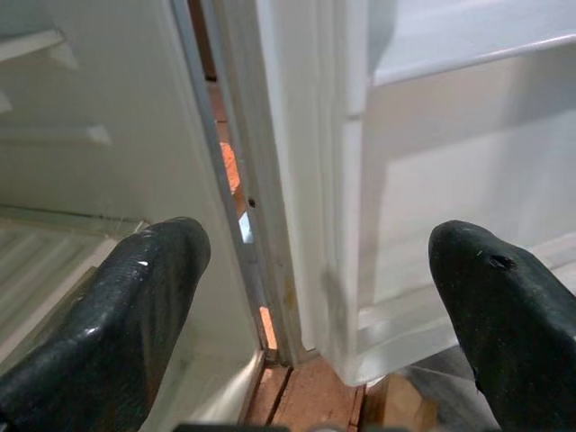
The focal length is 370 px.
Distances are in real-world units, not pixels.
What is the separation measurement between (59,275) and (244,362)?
0.900 ft

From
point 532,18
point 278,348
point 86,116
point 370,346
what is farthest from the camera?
point 278,348

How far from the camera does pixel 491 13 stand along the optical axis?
24.3 centimetres

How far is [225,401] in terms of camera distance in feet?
1.444

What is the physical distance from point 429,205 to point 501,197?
9.5 centimetres

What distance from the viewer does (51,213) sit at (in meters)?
0.368

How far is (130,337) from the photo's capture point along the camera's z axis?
6.2 centimetres

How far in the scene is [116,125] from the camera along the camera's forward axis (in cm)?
29.3

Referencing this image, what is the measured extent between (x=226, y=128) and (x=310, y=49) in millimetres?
112

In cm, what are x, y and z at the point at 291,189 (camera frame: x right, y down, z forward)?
(0.1, -2.0, 29.4)

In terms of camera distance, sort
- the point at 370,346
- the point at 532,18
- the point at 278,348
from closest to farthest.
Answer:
the point at 532,18, the point at 370,346, the point at 278,348

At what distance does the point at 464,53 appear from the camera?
21.5cm

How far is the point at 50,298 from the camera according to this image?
0.267 metres

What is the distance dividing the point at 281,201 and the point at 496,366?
0.804 ft

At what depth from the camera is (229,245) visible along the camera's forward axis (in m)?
0.366

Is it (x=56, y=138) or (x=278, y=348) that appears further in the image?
(x=278, y=348)

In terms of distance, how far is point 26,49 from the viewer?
10.11 inches

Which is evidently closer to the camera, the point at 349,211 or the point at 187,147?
the point at 349,211

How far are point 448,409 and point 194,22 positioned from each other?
28.60 inches

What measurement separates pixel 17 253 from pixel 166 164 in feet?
0.472

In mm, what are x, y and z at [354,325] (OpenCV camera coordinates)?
(59, 103, 334)

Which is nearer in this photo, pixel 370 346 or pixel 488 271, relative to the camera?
pixel 488 271

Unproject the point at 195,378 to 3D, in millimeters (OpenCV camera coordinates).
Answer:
(-121, 212, 463)
